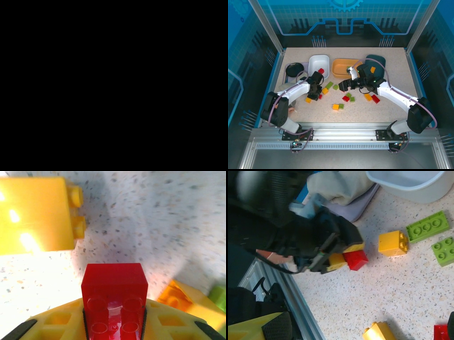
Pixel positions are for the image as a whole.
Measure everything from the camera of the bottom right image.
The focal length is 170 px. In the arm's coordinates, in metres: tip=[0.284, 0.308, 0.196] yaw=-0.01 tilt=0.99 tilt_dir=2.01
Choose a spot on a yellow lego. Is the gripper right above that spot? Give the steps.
Yellow lego: at (377, 339)
Going straight down, the gripper lands at: (441, 325)
Error right in the picture ≈ -0.088 m
Error up in the picture ≈ -0.018 m
Picture right, in the arm's axes = (cos(yaw), sin(yaw)) = (cos(-0.01), sin(-0.01)) = (1.000, -0.010)
Picture up, in the arm's axes = (-sin(yaw), cos(yaw)) = (0.010, 1.000)
Move = error right × picture right + error up × picture up = -0.088 × (1.000, -0.010) + (-0.018) × (0.010, 1.000) = (-0.088, -0.017) m
New position = tip + move = (0.284, 0.308) + (-0.088, -0.017) = (0.196, 0.291) m
Distance to move = √((-0.088)² + (-0.017)²) = 0.090 m
Lined up (within 0.02 m)? 0.090 ≥ 0.02, so no
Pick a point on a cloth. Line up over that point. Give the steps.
Cloth: at (339, 186)
Going straight down, the gripper lands at: (441, 325)
Error right in the picture ≈ -0.170 m
Error up in the picture ≈ 0.305 m
Picture right, in the arm's axes = (cos(yaw), sin(yaw)) = (cos(-0.01), sin(-0.01)) = (1.000, -0.010)
Picture up, in the arm's axes = (-sin(yaw), cos(yaw)) = (0.010, 1.000)
Move = error right × picture right + error up × picture up = -0.170 × (1.000, -0.010) + 0.305 × (0.010, 1.000) = (-0.167, 0.307) m
New position = tip + move = (0.284, 0.308) + (-0.167, 0.307) = (0.117, 0.615) m
Distance to move = √((-0.167)² + 0.307²) = 0.349 m
Already lined up (within 0.02 m)? 0.349 ≥ 0.02, so no
